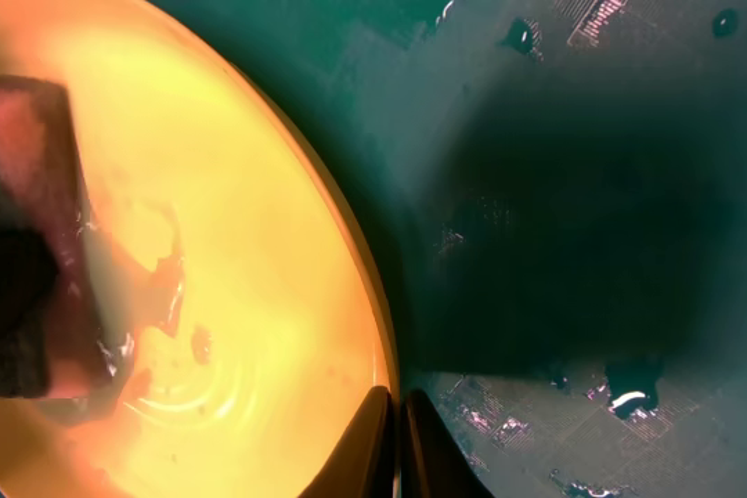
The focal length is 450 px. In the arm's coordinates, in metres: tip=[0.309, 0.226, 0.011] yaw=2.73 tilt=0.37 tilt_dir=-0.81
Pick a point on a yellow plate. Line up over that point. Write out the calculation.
Yellow plate: at (228, 433)
Spot straight below the gripper: (421, 367)
Gap right in the picture ≈ -0.063 m
Gap up in the picture ≈ -0.036 m
Picture right, in the arm's axes = (cos(yaw), sin(yaw)) = (cos(2.73), sin(2.73)) = (-0.916, 0.400)
Picture up, in the arm's axes = (-sin(yaw), cos(yaw)) = (-0.400, -0.916)
Move = gap right · picture right + gap up · picture up = -0.063 · (-0.916, 0.400) + (-0.036) · (-0.400, -0.916) = (0.072, 0.008) m
New position = tip + move = (0.309, 0.226) + (0.072, 0.008) = (0.381, 0.234) m
Length of the move = √(0.072² + 0.008²) = 0.072 m
Lined up already (within 0.02 m)? 0.072 ≥ 0.02, so no
